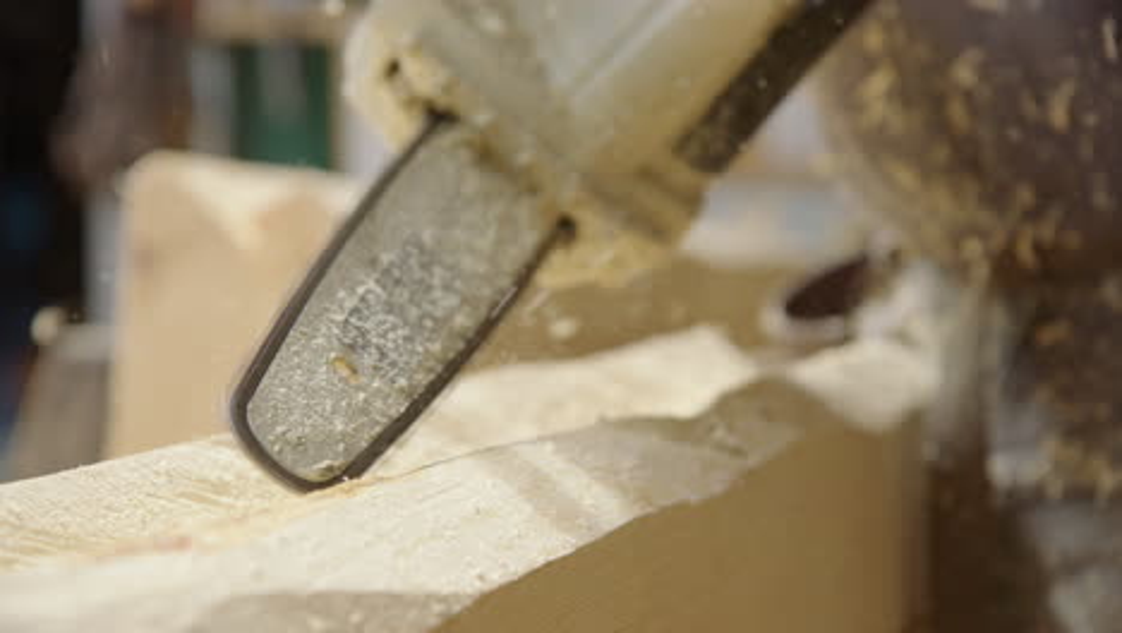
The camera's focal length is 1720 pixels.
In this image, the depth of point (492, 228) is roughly 22.4 inches.
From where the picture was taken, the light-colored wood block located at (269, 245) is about 34.0 inches away.
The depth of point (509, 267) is 22.4 inches.
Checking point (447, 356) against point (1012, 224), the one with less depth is point (447, 356).
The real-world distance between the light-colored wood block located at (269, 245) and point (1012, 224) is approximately 15.2 inches.
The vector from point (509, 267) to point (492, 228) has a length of 0.5 inches.
